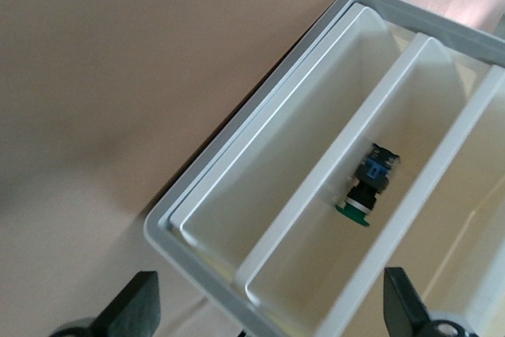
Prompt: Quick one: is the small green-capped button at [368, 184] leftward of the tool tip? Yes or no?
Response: no

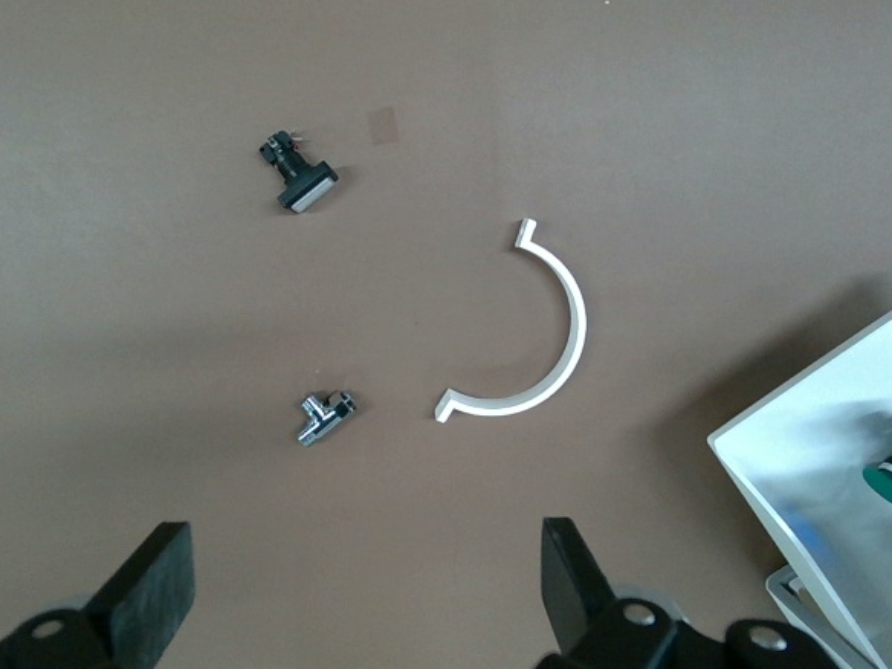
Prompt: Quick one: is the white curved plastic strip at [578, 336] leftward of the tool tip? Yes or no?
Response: no

